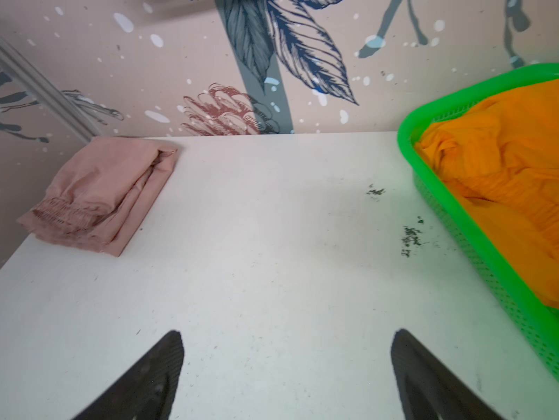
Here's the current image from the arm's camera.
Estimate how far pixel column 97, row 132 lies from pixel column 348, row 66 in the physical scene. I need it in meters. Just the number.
0.759
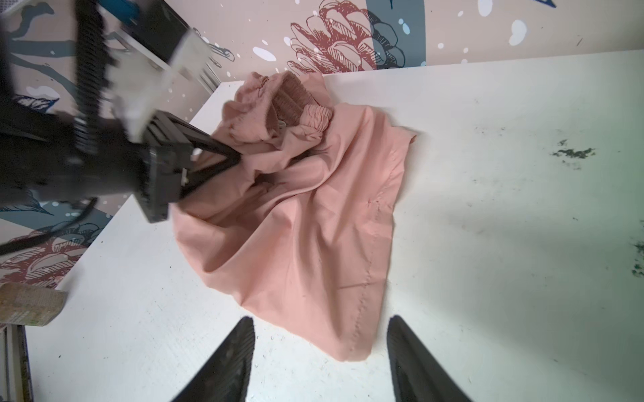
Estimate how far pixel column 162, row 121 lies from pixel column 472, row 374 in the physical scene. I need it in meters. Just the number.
0.320
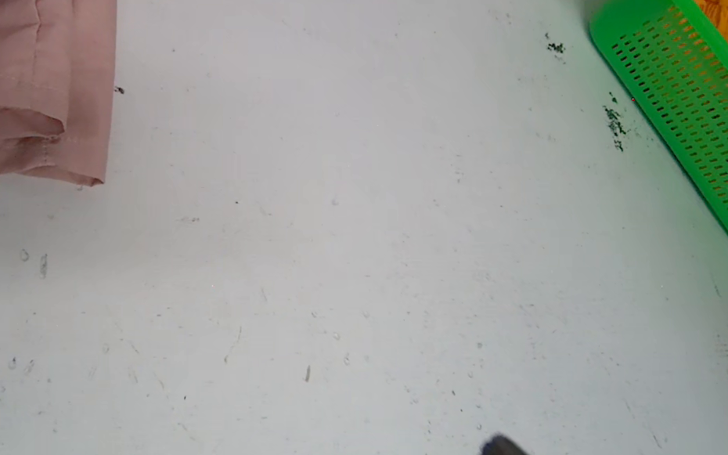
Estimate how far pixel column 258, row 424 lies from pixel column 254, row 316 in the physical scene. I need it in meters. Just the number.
0.053
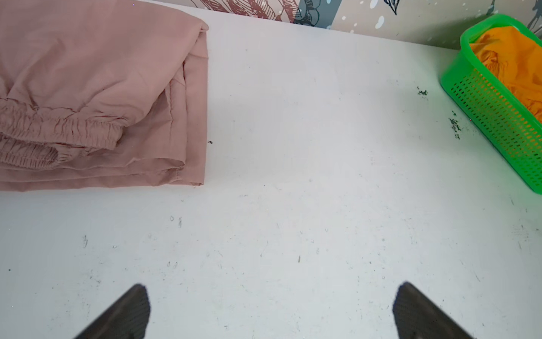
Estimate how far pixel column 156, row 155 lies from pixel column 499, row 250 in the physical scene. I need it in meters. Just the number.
0.559
